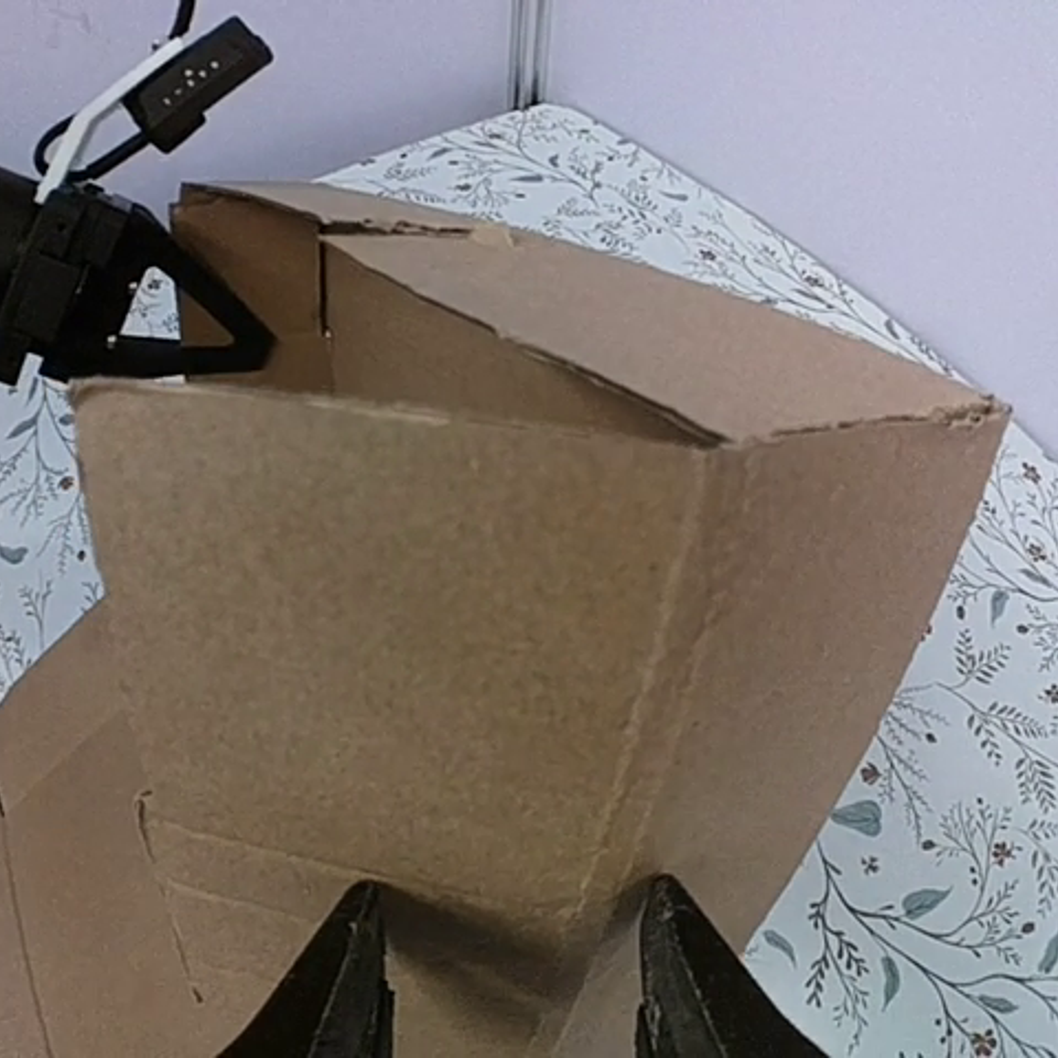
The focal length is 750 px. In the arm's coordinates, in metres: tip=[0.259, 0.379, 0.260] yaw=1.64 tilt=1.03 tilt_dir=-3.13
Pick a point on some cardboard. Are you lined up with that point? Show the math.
Cardboard: at (521, 605)
Where the gripper would land if lowered straight down: (510, 911)
Error right in the picture ≈ -0.002 m
Error up in the picture ≈ 0.025 m
Picture right, in the arm's axes = (cos(yaw), sin(yaw)) = (cos(1.64), sin(1.64)) = (-0.069, 0.998)
Picture up, in the arm's axes = (-sin(yaw), cos(yaw)) = (-0.998, -0.069)
Move = error right × picture right + error up × picture up = -0.002 × (-0.069, 0.998) + 0.025 × (-0.998, -0.069) = (-0.025, -0.004) m
Goal = tip + move = (0.259, 0.379) + (-0.025, -0.004) = (0.234, 0.375) m
Distance to move = √((-0.025)² + (-0.004)²) = 0.025 m
Lined up (within 0.02 m)? 0.025 ≥ 0.02, so no
